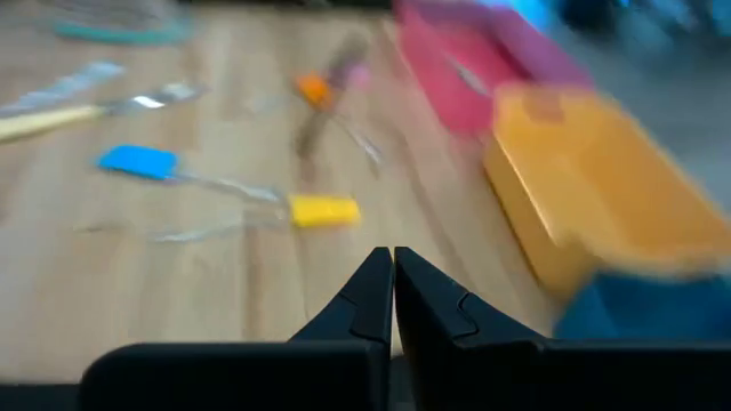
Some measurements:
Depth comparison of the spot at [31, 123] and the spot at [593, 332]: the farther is the spot at [31, 123].
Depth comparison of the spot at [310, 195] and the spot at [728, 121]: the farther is the spot at [728, 121].
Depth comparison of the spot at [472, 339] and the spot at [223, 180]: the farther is the spot at [223, 180].
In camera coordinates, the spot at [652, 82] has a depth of 263.5 cm.
